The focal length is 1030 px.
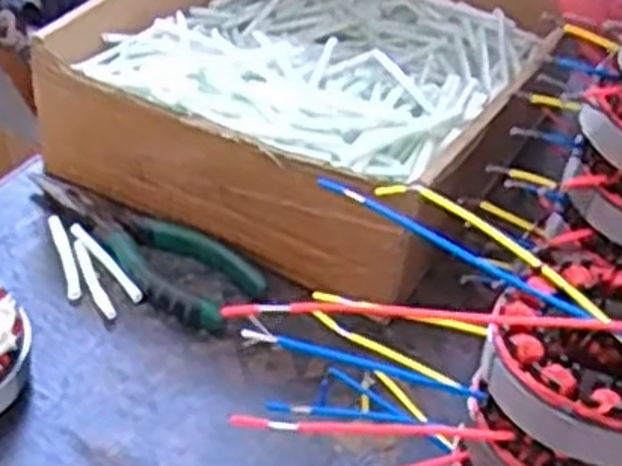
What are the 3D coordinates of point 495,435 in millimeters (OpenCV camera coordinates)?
(65, 71, 364)

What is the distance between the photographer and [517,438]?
1.180 ft

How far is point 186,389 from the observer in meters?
0.493

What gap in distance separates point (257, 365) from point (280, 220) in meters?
0.078

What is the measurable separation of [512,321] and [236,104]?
9.89 inches

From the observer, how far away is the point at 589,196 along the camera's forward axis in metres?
0.455

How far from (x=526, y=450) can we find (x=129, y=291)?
0.250 meters

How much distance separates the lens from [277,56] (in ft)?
1.996

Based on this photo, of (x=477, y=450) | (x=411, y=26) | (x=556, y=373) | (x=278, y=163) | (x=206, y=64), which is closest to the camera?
(x=556, y=373)

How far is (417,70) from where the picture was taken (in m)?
0.710

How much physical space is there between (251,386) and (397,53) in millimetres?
321

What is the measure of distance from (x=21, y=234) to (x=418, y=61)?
302mm

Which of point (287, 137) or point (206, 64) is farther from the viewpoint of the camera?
point (206, 64)

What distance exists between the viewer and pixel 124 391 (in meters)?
0.487

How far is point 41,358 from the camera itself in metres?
0.495

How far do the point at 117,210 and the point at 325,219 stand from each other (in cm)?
12.8

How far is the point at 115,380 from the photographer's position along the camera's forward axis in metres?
0.492

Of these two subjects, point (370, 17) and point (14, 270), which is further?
point (370, 17)

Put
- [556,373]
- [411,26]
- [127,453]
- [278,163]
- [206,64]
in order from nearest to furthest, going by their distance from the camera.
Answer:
1. [556,373]
2. [127,453]
3. [278,163]
4. [206,64]
5. [411,26]

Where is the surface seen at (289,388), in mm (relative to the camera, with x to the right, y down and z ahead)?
(-11, 75, 501)

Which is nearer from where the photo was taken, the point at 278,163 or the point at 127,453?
the point at 127,453

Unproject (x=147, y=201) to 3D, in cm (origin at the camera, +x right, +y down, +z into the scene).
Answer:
(-9.1, -1.8, 57.1)

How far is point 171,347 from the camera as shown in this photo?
515mm
